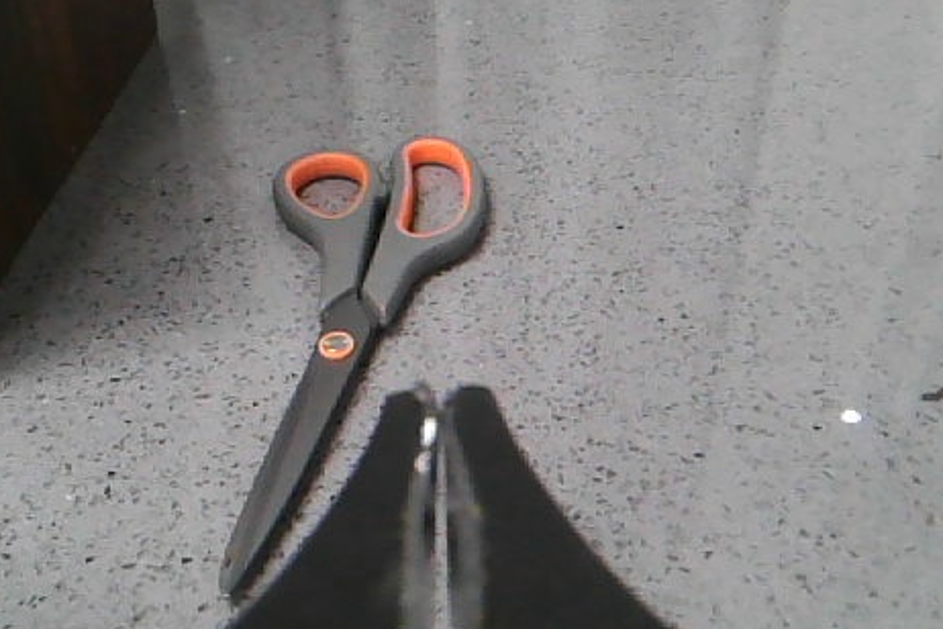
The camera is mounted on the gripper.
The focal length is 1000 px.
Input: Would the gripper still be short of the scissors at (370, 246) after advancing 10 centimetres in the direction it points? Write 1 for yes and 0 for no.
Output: 1
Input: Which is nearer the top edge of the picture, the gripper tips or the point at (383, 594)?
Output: the gripper tips
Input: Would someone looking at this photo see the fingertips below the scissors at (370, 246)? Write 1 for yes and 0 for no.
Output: 1
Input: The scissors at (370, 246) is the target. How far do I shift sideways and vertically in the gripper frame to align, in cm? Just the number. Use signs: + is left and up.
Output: [2, -7]
